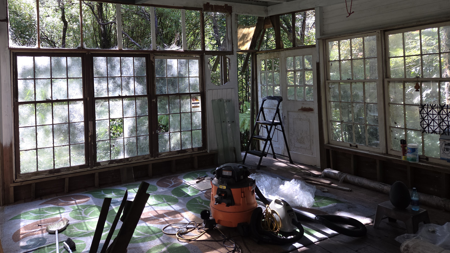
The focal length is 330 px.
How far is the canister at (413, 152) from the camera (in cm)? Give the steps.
Opposite edges: (412, 143), (412, 162)
Actual size ≈ 23.0 cm
Size in the image = 162 − 143 = 19 px
Distance from the camera = focal length × actual size ÷ size in the image = 330 × 23.0 ÷ 19 = 399.5 cm
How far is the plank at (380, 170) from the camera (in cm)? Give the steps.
Opposite edges: (379, 159), (380, 182)
Actual size ≈ 31.0 cm
Size in the image = √((380 − 379)² + (182 − 159)²) = 23 px
Distance from the camera = focal length × actual size ÷ size in the image = 330 × 31.0 ÷ 23 = 444.8 cm
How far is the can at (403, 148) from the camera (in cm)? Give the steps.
Opposite edges: (402, 139), (405, 160)
Actual size ≈ 27.0 cm
Size in the image = √((405 − 402)² + (160 − 139)²) = 21 px
Distance from the camera = focal length × actual size ÷ size in the image = 330 × 27.0 ÷ 21 = 424.3 cm
